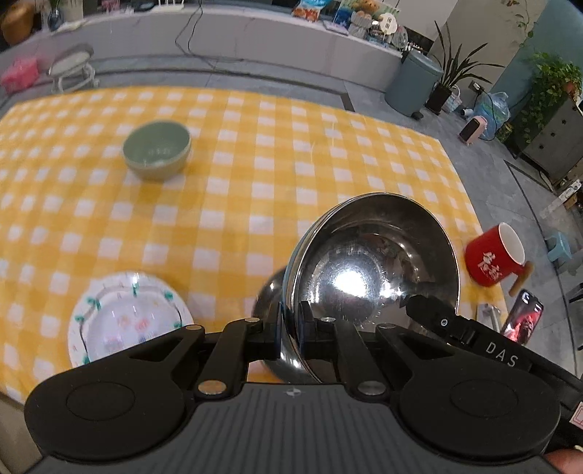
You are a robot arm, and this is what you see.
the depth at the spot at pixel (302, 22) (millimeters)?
1189
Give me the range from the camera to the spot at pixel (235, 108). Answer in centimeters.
44.5
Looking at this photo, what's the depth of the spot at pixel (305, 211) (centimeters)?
36.9
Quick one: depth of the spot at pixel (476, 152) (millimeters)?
1555
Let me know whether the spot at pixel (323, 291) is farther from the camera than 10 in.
no
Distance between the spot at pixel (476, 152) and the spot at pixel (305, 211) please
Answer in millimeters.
1877
